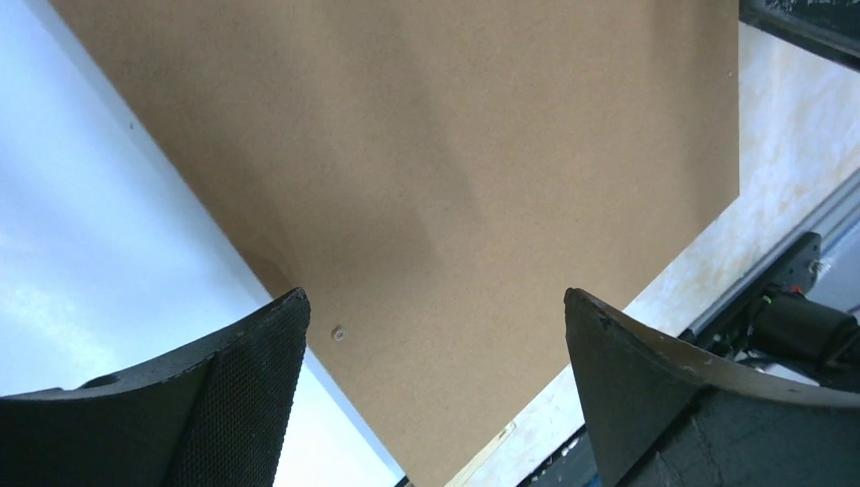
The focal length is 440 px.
### Is the gap between the fingertips and the brown hardboard backing sheet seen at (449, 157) smaller than 40 mm?
no

